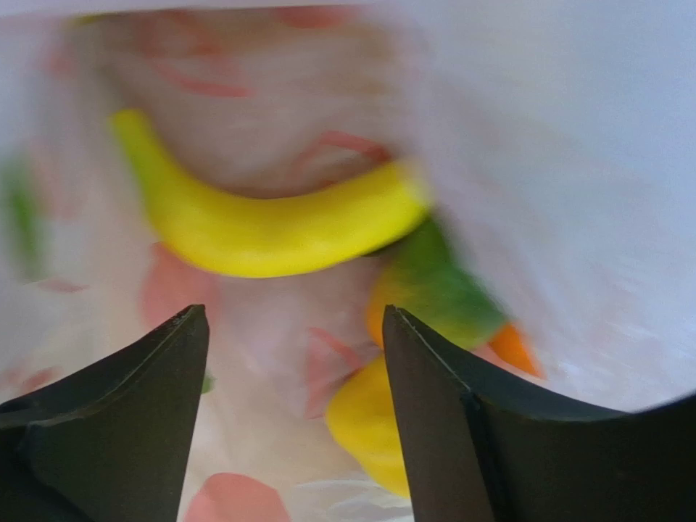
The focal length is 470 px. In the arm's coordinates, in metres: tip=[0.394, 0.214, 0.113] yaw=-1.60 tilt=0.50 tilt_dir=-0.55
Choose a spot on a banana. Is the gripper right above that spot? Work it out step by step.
Banana: at (275, 228)
Spot straight below the gripper: (256, 232)
Error right in the picture: about 0.009 m
Error up in the picture: about 0.001 m
Picture right, in the arm's axes = (cos(yaw), sin(yaw)) = (cos(-1.60), sin(-1.60)) = (-0.029, -1.000)
Picture up, in the arm's axes = (-sin(yaw), cos(yaw)) = (1.000, -0.029)
Move = error right * picture right + error up * picture up = 0.009 * (-0.029, -1.000) + 0.001 * (1.000, -0.029) = (0.001, -0.009) m
Goal = tip + move = (0.394, 0.214) + (0.001, -0.009) = (0.395, 0.205) m
Length of the move = sqrt(0.001^2 + (-0.009)^2) = 0.009 m
Lined up (within 0.02 m)? 0.009 < 0.02, so yes
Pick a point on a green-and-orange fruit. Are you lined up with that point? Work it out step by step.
Green-and-orange fruit: at (438, 288)
Spot straight below the gripper: (256, 232)
Error right in the picture: about 0.093 m
Error up in the picture: about -0.039 m
Picture right, in the arm's axes = (cos(yaw), sin(yaw)) = (cos(-1.60), sin(-1.60)) = (-0.029, -1.000)
Picture up, in the arm's axes = (-sin(yaw), cos(yaw)) = (1.000, -0.029)
Move = error right * picture right + error up * picture up = 0.093 * (-0.029, -1.000) + (-0.039) * (1.000, -0.029) = (-0.042, -0.092) m
Goal = tip + move = (0.394, 0.214) + (-0.042, -0.092) = (0.352, 0.122) m
Length of the move = sqrt((-0.042)^2 + (-0.092)^2) = 0.101 m
Lined up (within 0.02 m)? 0.101 >= 0.02, so no
